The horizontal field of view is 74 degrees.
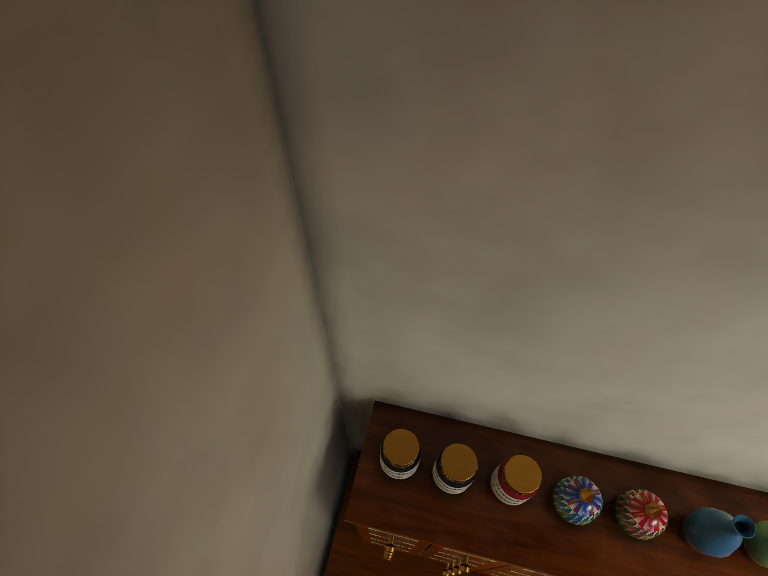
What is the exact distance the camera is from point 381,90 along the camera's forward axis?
404 millimetres

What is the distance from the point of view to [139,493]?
0.346 m

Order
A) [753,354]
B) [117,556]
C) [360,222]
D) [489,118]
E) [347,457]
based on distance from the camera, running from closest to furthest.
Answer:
[117,556] → [489,118] → [360,222] → [753,354] → [347,457]

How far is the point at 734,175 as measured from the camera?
1.292 ft

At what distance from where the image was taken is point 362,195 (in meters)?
0.518

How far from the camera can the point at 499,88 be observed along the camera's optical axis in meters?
0.378

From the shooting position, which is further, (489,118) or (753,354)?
(753,354)

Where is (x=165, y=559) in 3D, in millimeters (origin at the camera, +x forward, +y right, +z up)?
(409, -175, -218)

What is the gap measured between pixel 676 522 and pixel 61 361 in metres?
1.079

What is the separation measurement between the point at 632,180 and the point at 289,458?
59.8 cm

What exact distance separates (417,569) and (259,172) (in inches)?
49.71

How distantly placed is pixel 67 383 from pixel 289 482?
60.3 centimetres

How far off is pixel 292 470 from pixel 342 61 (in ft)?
2.061

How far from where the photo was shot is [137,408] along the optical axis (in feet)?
1.056

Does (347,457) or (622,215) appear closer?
(622,215)

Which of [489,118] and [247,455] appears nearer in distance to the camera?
[489,118]

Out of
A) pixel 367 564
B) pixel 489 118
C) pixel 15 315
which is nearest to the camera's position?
pixel 15 315

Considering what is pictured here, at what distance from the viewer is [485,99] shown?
38.8 centimetres

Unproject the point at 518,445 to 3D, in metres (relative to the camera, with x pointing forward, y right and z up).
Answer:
(1.027, 0.271, -0.317)

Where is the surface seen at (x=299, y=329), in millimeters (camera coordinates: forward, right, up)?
(669, -111, -54)

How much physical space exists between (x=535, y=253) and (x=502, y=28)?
0.249m

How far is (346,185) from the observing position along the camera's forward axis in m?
0.511

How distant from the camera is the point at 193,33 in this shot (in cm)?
29.8
